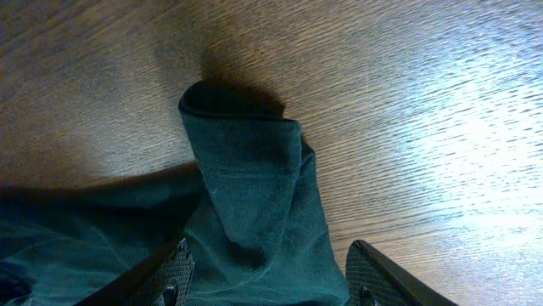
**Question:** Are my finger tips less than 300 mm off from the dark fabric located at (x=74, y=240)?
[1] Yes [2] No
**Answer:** 1

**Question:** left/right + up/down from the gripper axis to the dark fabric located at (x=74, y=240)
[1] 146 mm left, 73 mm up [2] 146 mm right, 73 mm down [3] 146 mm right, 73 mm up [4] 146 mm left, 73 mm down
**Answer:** 4

